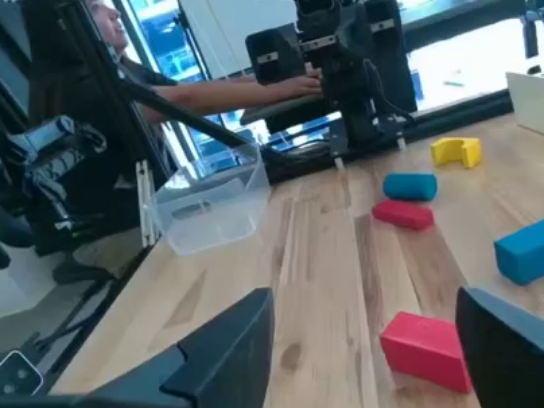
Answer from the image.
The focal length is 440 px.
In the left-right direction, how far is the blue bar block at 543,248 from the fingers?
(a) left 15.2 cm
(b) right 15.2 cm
(b)

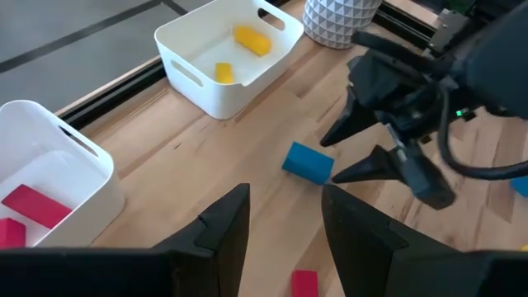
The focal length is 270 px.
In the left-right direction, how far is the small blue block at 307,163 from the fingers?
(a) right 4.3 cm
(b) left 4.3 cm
(a)

